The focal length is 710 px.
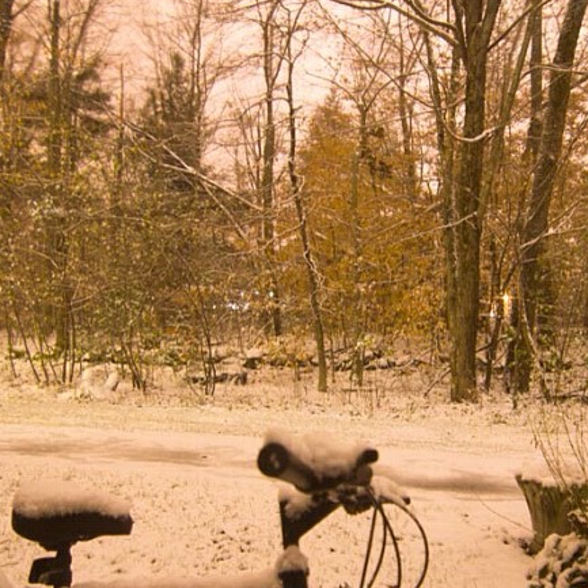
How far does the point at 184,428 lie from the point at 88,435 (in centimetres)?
135

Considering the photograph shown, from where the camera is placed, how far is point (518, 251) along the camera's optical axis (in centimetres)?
1401

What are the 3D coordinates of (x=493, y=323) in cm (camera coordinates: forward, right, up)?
(1564, 436, -67)

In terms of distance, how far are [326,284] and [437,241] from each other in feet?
8.59

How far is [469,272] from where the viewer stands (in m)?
13.3

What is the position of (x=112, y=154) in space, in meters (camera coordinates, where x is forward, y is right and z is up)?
(14.55, -3.76, 2.88)

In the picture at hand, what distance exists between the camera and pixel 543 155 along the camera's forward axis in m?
14.0

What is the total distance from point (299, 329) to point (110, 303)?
14.9 feet

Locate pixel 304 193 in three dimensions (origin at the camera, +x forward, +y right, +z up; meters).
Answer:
(15.42, 0.23, 2.17)

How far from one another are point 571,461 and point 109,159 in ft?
35.8

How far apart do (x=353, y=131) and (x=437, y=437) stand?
26.4 feet

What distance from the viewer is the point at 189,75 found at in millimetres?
17262

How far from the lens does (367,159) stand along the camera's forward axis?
53.1 feet

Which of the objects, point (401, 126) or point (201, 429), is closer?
point (201, 429)

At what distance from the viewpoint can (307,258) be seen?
604 inches

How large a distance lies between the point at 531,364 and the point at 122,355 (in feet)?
27.2

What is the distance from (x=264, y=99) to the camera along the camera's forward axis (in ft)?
48.0

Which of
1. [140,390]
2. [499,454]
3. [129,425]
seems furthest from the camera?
[140,390]

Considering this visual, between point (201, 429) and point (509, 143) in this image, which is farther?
point (509, 143)

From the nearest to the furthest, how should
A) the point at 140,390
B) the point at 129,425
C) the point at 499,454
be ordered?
the point at 499,454, the point at 129,425, the point at 140,390

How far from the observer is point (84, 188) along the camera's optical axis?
14270 mm

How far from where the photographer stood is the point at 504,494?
6.31 m

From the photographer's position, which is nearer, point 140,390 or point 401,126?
point 140,390
